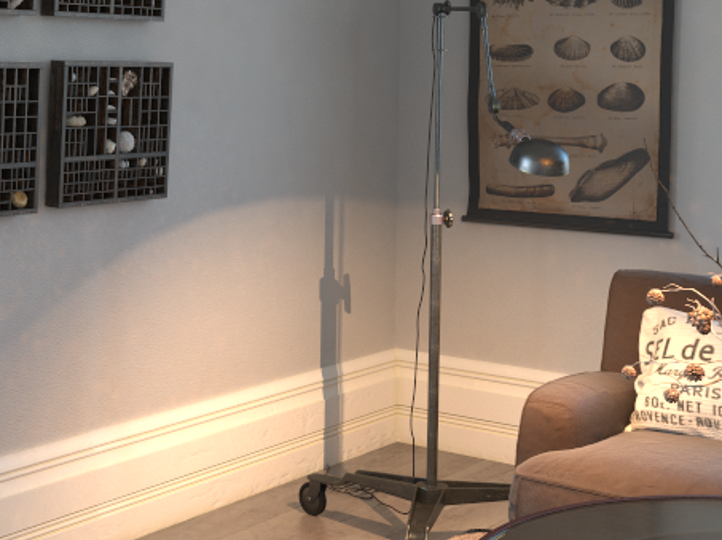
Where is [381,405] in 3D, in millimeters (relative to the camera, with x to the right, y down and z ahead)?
(73, 510, 5468)

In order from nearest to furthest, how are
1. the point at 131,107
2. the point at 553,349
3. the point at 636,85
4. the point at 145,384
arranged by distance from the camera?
the point at 131,107 < the point at 145,384 < the point at 636,85 < the point at 553,349

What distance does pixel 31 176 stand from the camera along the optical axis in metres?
3.80

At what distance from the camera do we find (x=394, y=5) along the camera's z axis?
17.6ft

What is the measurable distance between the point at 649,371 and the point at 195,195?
146 centimetres

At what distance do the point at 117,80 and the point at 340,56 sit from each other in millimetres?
1272

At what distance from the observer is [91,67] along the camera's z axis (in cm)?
395

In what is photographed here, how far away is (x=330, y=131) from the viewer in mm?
5092

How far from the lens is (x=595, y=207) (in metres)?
5.05

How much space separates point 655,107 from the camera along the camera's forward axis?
4887mm

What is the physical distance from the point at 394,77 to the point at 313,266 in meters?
0.86

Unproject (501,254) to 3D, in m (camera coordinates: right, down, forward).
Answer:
(0.51, -0.06, 5.30)

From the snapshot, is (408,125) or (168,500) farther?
(408,125)

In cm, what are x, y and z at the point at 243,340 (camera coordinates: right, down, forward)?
(-40, 24, 476)

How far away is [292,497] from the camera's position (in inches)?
189

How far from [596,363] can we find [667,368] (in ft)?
3.37

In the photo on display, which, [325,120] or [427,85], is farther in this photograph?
[427,85]

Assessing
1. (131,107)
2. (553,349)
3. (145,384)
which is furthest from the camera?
(553,349)

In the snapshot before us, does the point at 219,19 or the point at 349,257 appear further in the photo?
the point at 349,257

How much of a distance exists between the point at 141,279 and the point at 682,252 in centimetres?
186

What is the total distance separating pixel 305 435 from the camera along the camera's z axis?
5.06m

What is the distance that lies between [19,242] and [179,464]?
3.26 feet

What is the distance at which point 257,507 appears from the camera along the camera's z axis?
4.69 m
